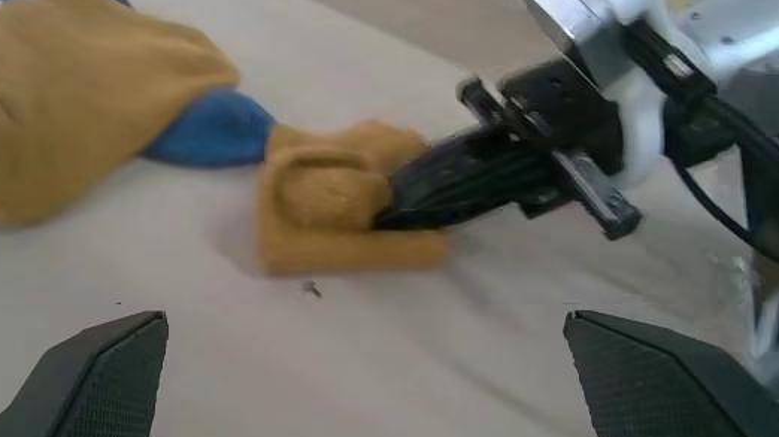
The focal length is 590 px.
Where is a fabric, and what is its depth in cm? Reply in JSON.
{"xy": [35, 94], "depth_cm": 21.7}
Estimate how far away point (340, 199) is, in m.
0.227
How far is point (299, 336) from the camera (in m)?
0.202
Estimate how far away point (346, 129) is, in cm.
29.7
